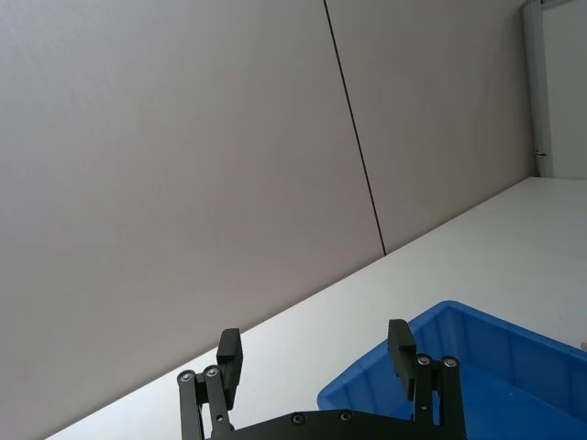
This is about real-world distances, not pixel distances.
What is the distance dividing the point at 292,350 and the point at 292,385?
6.0cm

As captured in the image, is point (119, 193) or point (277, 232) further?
point (277, 232)

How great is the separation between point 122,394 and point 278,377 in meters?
0.223

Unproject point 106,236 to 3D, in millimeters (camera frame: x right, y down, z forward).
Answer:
(-234, 27, 447)

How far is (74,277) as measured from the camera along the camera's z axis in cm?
43.7

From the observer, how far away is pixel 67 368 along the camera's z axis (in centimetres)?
45.0

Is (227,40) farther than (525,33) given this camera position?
No

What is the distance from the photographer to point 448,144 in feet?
2.219

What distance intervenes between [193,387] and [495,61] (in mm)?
775

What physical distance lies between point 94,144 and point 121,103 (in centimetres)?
6.0

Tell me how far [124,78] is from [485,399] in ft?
1.703

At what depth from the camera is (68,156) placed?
419 millimetres

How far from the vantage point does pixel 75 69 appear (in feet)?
1.349

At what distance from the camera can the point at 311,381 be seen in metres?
0.417

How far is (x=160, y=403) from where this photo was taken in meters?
0.448

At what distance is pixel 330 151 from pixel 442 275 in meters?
0.255

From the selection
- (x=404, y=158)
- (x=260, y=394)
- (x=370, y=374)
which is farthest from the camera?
(x=404, y=158)

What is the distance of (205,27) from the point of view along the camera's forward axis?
466mm

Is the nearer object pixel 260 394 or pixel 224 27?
pixel 260 394

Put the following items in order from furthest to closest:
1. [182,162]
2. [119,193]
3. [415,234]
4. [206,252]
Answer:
[415,234] > [206,252] > [182,162] > [119,193]

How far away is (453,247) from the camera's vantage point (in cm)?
60.8

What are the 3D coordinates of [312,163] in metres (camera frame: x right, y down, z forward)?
(0.027, -0.079, 0.563)

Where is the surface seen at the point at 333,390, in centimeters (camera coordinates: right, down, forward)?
(3.2, 14.7, 30.1)
